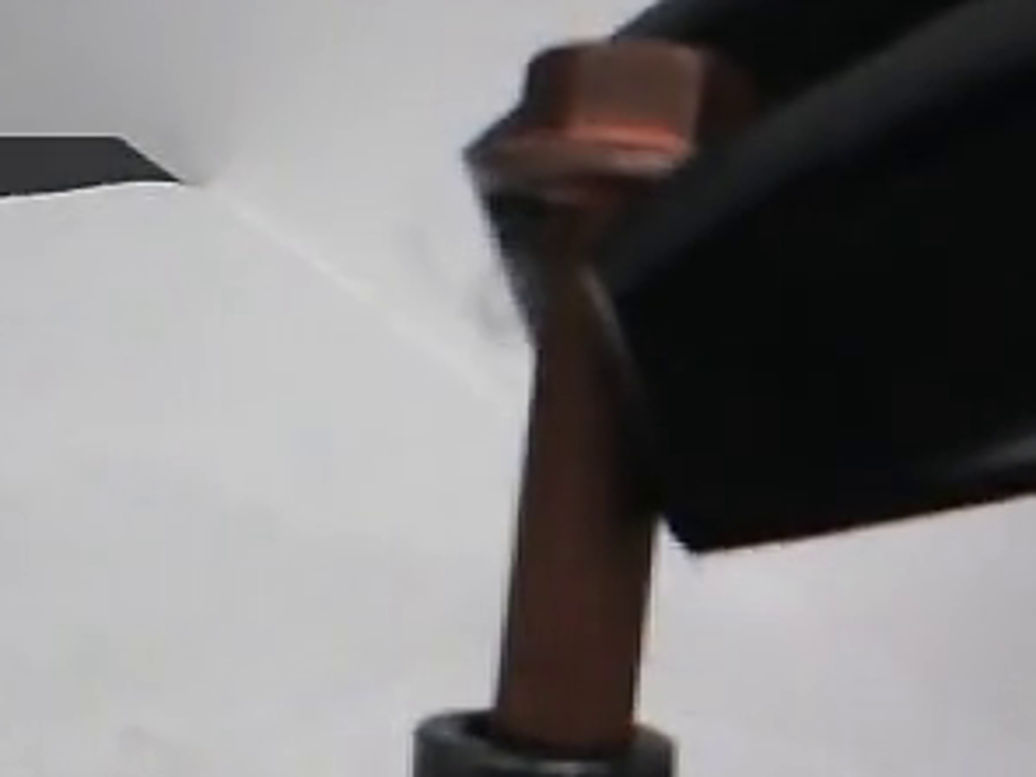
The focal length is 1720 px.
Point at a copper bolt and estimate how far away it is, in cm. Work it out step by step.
Location: (614, 113)
Edges: (499, 731), (627, 43)
Span in the image = sqrt((627 - 499)^2 + (731 - 43)^2) = 700 px
Physical span ≈ 4.5 cm
Distance from the camera = focal length * physical span / span in the image = 1720 * 4.5 / 700 = 11.1 cm
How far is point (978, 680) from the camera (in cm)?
68.2
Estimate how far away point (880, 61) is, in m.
0.101
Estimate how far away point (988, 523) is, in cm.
65.9
